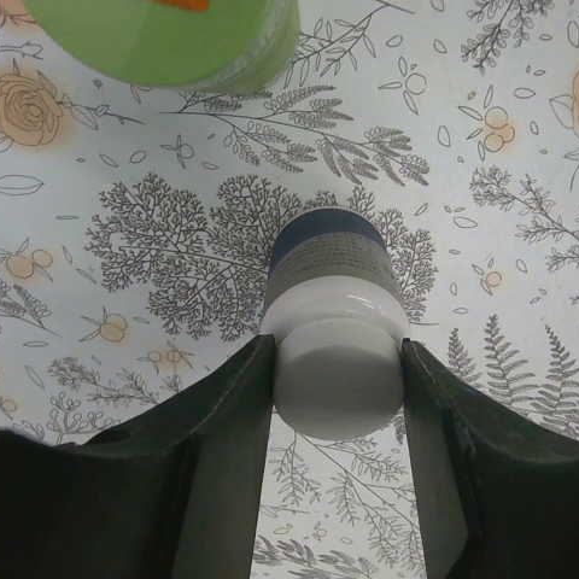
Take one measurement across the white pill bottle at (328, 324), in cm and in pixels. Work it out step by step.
Actual span ≈ 4.1 cm
Opposite edges: (273, 335), (403, 311)
Span in the image = √((403 − 273)² + (335 − 311)²) = 132 px
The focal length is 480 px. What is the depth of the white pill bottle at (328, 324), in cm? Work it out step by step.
Distance from the camera = focal length × actual span ÷ span in the image = 480 × 4.1 ÷ 132 = 14.9 cm
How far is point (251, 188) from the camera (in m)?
0.20
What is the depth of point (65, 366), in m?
0.23
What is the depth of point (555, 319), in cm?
23.2
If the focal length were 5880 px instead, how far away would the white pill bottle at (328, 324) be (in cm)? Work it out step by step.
Distance from the camera = focal length × actual span ÷ span in the image = 5880 × 4.1 ÷ 132 = 182.6 cm
